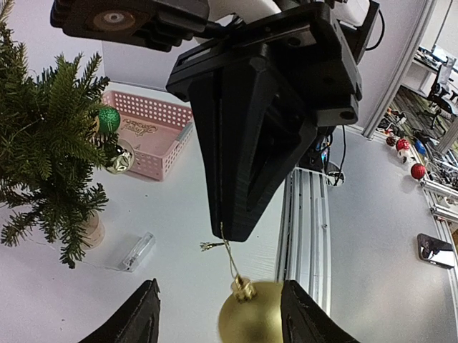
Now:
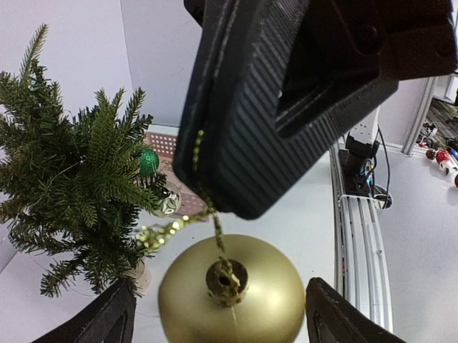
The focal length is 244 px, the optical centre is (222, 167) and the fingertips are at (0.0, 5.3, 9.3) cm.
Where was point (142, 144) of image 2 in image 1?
[99, 104]
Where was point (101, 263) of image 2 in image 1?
[55, 214]
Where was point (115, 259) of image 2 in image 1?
[69, 211]
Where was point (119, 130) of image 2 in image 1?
[77, 91]
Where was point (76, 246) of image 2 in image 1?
[34, 199]
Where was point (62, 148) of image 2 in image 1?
[24, 107]
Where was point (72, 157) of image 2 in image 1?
[33, 115]
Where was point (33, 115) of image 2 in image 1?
[0, 75]
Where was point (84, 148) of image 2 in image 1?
[44, 106]
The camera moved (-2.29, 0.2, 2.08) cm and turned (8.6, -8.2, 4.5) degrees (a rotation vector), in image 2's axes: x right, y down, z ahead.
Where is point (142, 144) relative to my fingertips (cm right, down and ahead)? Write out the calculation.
In image 1: (99, 104)
Lens distortion: too large to triangulate
Estimated depth ≈ 27.8 cm
Right of the camera ≈ -9.5 cm
Down from the camera ≈ -2.7 cm
From the fingertips = (right, down, depth) - fingertips = (-9.5, -2.7, 27.8) - (0.0, 5.3, 9.3) = (-9.5, -8.0, 18.5) cm
Between the fingers? no
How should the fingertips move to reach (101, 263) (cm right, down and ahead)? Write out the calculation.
In image 1: (55, 214)
Lens distortion: too large to triangulate
Estimated depth ≈ 22.3 cm
Right of the camera ≈ -12.8 cm
Down from the camera ≈ 10.1 cm
From the fingertips = (right, down, depth) - fingertips = (-12.8, 10.1, 22.3) - (0.0, 5.3, 9.3) = (-12.8, 4.8, 13.0) cm
Between the fingers? no
